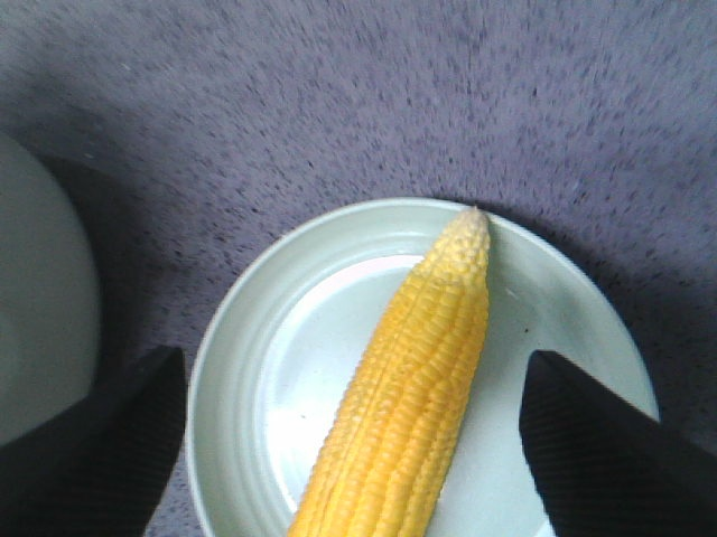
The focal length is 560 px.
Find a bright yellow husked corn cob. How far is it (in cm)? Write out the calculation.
Location: (379, 470)
Edges: (359, 363), (465, 405)
Size in pixels = √((465 − 359)² + (405 − 363)²) = 114 px
Physical size ≈ 4.4 cm
Depth = focal length × physical size / size in pixels = 560 × 4.4 / 114 = 21.6 cm
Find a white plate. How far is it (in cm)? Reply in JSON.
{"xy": [287, 336], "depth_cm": 27.0}
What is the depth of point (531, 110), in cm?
26.7
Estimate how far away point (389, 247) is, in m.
0.258
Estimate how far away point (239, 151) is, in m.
0.307
